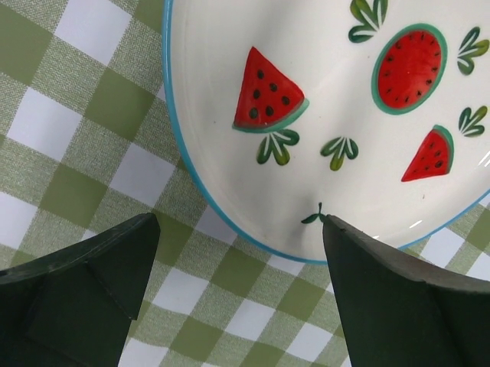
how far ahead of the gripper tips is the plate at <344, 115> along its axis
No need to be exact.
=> 4 cm
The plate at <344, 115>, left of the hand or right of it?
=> right
